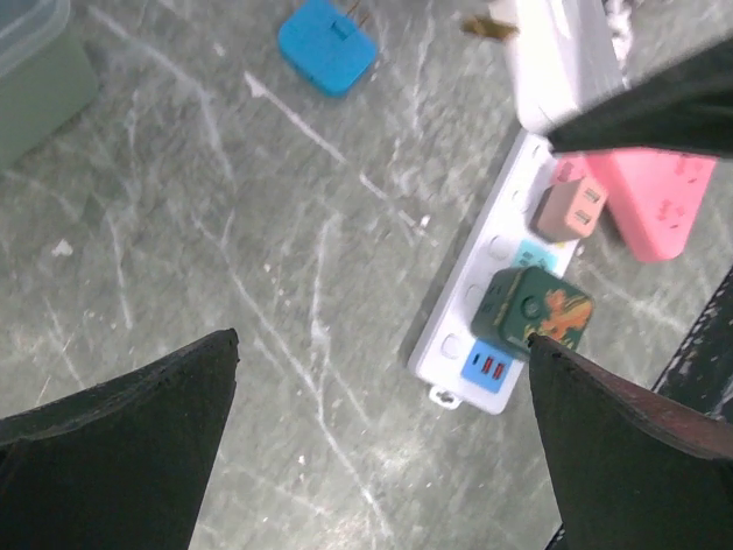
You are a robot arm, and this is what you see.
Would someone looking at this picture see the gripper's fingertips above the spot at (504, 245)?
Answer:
No.
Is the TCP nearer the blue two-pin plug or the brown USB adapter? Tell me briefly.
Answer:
Closer one's the brown USB adapter.
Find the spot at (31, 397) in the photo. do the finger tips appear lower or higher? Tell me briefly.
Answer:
The finger tips are higher in the photo.
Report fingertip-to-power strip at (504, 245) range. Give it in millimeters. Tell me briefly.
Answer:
About 258 millimetres straight-line.
